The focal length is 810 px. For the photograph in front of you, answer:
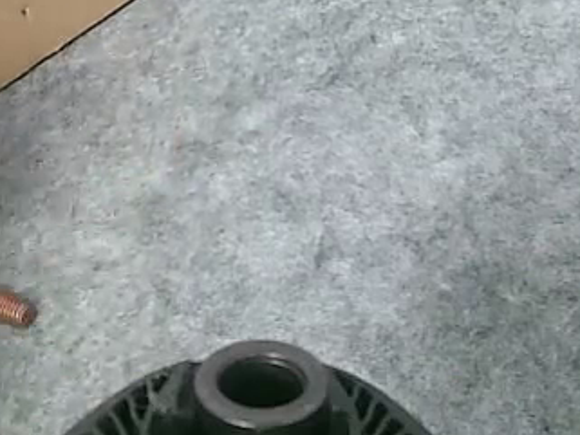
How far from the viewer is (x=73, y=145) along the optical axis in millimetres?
305

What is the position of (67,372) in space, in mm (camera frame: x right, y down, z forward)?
(-71, 50, 261)

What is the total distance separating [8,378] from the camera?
266 millimetres

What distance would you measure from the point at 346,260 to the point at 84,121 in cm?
12.0

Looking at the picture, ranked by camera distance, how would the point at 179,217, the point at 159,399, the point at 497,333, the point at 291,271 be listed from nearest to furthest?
the point at 159,399
the point at 497,333
the point at 291,271
the point at 179,217

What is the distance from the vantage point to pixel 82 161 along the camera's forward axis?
30.0 cm

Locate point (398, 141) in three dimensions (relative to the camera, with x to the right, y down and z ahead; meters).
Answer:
(0.036, -0.025, 0.268)

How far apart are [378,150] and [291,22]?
67 millimetres

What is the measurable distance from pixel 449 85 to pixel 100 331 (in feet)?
0.461

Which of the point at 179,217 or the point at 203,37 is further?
the point at 203,37

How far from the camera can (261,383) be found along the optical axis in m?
0.130

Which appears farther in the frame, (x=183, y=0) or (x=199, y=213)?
(x=183, y=0)

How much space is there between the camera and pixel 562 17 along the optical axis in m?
0.273

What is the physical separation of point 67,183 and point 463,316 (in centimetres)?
15.0

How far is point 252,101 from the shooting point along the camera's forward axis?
0.292 m

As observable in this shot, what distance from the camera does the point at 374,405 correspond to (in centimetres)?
11.9

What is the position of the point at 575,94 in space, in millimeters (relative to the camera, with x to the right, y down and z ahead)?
(90, -39, 258)

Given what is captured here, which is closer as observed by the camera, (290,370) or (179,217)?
(290,370)

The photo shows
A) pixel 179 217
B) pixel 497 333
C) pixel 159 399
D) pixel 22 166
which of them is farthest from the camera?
pixel 22 166

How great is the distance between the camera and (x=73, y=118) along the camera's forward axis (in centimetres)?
31.1

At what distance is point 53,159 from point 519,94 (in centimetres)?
16.7

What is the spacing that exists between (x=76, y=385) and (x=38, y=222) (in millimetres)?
65

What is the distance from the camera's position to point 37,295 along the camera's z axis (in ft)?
0.912
